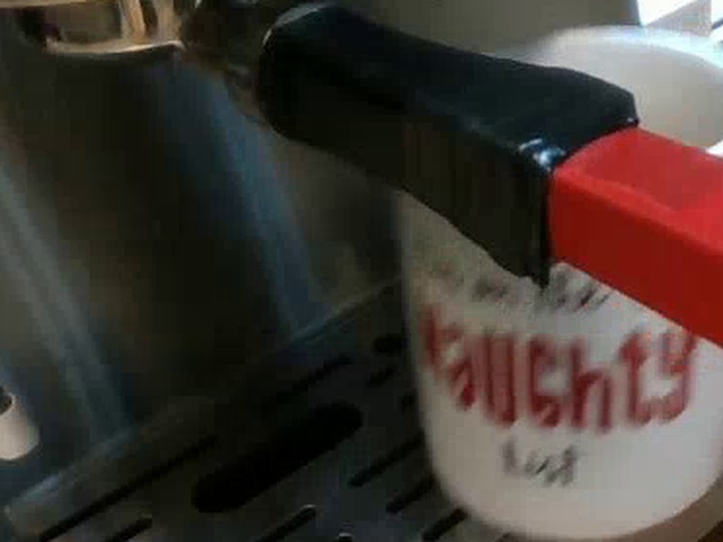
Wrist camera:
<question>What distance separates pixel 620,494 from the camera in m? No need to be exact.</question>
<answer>0.27</answer>
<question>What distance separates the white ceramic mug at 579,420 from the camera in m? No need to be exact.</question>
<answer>0.25</answer>
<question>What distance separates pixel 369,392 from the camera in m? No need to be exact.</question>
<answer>0.35</answer>
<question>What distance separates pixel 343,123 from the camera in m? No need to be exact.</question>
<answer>0.21</answer>
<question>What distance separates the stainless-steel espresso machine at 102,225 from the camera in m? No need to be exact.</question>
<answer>0.33</answer>
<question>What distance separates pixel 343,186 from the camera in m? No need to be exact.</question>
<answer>0.38</answer>
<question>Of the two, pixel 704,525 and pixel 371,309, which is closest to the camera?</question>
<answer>pixel 704,525</answer>
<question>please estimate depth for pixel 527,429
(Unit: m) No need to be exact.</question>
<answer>0.26</answer>
